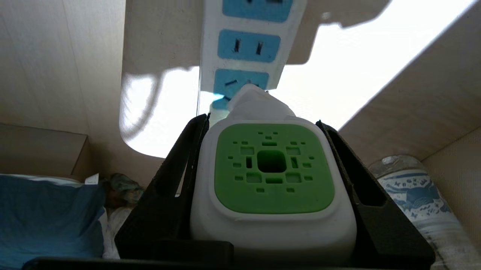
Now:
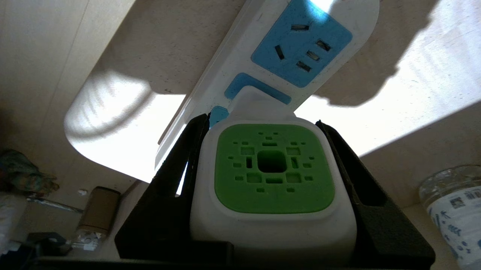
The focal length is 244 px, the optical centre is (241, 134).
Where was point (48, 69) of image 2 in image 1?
[118, 100]
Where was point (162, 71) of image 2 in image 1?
[164, 60]
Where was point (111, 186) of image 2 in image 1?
hidden
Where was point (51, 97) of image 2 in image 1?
hidden
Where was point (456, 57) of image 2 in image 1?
out of view
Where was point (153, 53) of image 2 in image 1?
[151, 47]
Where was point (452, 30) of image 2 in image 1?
out of view
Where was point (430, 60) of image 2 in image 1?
out of view
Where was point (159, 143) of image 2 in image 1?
hidden
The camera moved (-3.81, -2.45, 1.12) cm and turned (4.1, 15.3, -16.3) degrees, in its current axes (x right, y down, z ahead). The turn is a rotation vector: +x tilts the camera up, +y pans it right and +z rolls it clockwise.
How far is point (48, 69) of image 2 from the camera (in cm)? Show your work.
Match in image 1: (118, 100)
Lens distortion: small
With the camera's turn undone = (118, 100) rotated by (-4.1, -15.3, 16.3) degrees = (41, 64)
Shift in x = 41 − 48 = -7 px, too small to triangulate
Estimated depth ≈ 100.0 cm
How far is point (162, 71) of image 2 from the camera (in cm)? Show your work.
Match in image 1: (164, 60)
Lens distortion: small
With the camera's turn undone = (164, 60) rotated by (-4.1, -15.3, 16.3) degrees = (113, 41)
Shift in x = 113 − 162 = -49 px
Pixels from centre = 113 − 241 = -128 px
Depth = (focal length × move right − pixels from centre × move ahead) ÷ shift = (244 × (-3.81) − (-128) × 1.12) ÷ (-49) = (-929.64 − (-143.36)) ÷ (-49) = -786.28 ÷ (-49) = 16.0 cm
